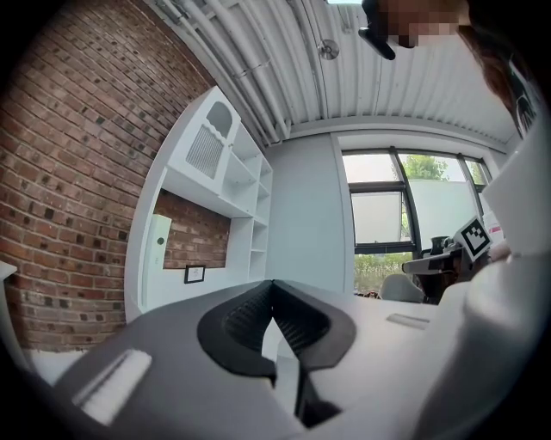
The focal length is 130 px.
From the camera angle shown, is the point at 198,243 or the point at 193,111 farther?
the point at 198,243

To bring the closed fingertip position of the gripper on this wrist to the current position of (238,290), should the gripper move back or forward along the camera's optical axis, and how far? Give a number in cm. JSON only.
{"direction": "back", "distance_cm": 2.5}

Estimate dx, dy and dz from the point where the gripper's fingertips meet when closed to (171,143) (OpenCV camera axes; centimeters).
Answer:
(-45.4, -38.1, 33.6)

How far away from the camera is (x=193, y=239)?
32.62 inches

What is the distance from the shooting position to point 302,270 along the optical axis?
1323 millimetres

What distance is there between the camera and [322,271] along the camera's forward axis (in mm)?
1251

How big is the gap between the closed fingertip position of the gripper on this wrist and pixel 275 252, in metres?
1.414

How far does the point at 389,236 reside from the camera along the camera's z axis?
1.372 m

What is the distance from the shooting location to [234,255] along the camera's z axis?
992 mm

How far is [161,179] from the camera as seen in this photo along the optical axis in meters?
0.383

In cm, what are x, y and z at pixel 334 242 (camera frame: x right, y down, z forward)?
(66.8, 27.4, 129.5)

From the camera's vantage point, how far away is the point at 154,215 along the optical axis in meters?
0.356

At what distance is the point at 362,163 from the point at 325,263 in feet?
5.402

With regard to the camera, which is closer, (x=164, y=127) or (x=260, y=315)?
(x=260, y=315)

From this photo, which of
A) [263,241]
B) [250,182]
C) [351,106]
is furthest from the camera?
[351,106]

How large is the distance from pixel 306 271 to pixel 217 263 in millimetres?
906

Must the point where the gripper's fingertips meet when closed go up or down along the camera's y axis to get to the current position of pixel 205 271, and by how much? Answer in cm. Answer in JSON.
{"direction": "down", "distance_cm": 32.7}

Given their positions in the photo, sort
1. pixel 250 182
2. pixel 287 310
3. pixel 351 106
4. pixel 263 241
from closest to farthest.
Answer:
pixel 287 310
pixel 250 182
pixel 263 241
pixel 351 106

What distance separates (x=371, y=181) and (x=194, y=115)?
2124mm

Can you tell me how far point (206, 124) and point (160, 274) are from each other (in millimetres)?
711

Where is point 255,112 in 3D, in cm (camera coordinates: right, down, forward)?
(-20.3, -128.4, 131.7)

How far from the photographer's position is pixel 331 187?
1.471m

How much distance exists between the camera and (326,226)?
4.497ft

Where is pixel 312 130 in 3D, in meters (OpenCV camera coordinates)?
(0.600, -1.310, 1.684)

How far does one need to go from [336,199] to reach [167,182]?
1.541 m

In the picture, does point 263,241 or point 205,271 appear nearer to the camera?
point 205,271

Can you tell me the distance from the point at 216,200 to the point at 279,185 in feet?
3.702
